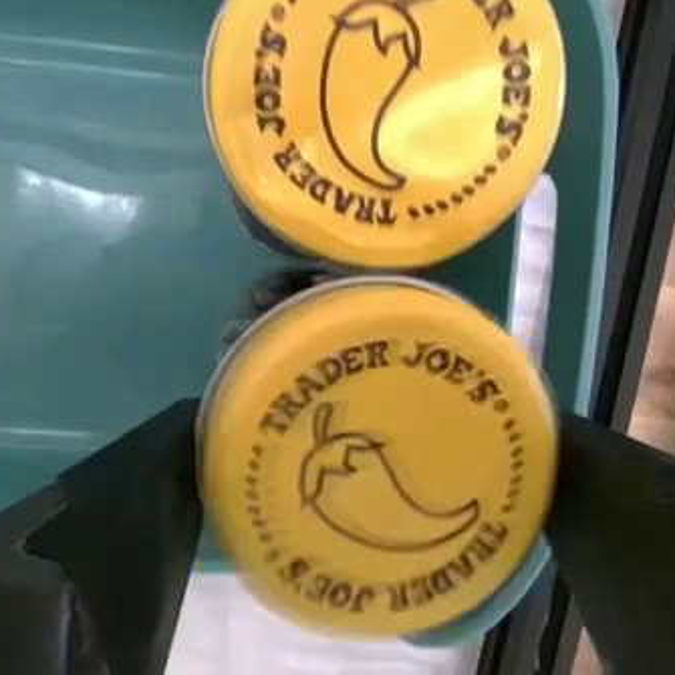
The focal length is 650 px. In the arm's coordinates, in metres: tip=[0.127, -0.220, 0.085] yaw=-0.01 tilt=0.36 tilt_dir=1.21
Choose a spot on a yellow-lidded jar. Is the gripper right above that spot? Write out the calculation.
Yellow-lidded jar: pixel (377, 454)
Going straight down, the gripper lands at: (373, 425)
Gap right in the image ≈ -0.004 m
Gap up in the image ≈ 0.001 m
Image right, in the arm's axes = (cos(yaw), sin(yaw)) = (cos(-0.01), sin(-0.01)) = (1.000, -0.010)
Image up, in the arm's axes = (-sin(yaw), cos(yaw)) = (0.010, 1.000)
Move = gap right × image right + gap up × image up = -0.004 × (1.000, -0.010) + 0.001 × (0.010, 1.000) = (-0.004, 0.001) m
New position = tip + move = (0.127, -0.220) + (-0.004, 0.001) = (0.123, -0.219) m
Length of the move = √((-0.004)² + 0.001²) = 0.004 m
Lined up (within 0.02 m)? 0.004 < 0.02, so yes
